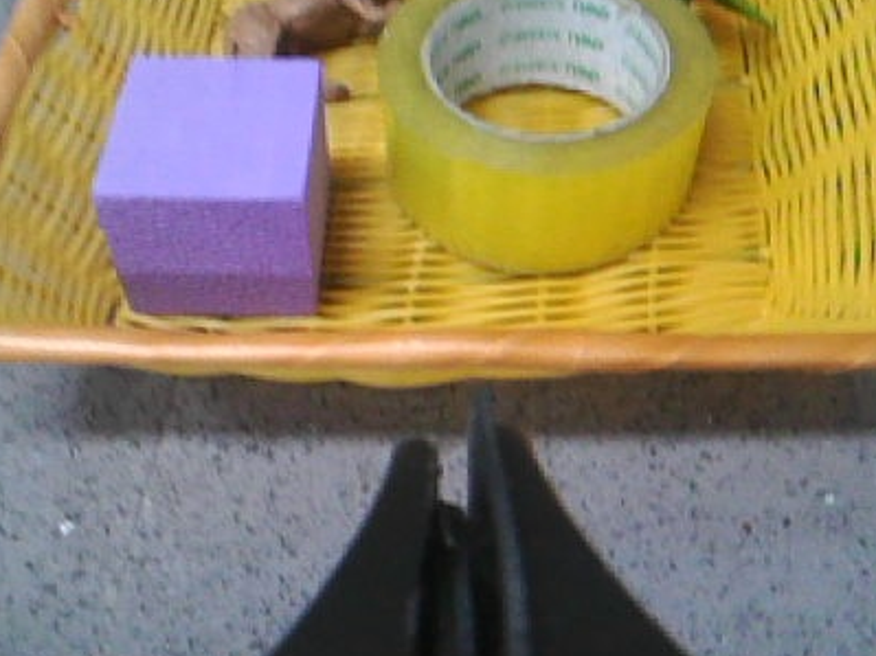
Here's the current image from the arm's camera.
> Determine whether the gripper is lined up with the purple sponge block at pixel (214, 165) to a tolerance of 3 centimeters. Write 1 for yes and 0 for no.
0
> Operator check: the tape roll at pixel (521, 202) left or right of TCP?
right
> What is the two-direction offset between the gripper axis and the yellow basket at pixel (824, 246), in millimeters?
The sideways and vertical offset from the gripper's axis to the yellow basket at pixel (824, 246) is 112 millimeters right and 53 millimeters down.
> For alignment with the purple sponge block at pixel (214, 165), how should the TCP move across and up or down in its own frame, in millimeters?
The in-plane displacement from the gripper axis to the purple sponge block at pixel (214, 165) amounts to 70 millimeters left and 22 millimeters down.
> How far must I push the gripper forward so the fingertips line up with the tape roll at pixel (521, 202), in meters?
About 0.212 meters, forward only.
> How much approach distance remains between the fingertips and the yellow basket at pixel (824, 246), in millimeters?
212 millimeters in the pointing direction.
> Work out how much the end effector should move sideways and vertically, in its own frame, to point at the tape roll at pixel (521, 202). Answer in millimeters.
To line the gripper up with the tape roll at pixel (521, 202) in its own frame, it should move 19 millimeters right and 39 millimeters down.
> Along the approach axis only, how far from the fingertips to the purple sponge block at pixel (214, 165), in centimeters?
That'd be 19.6 centimeters.
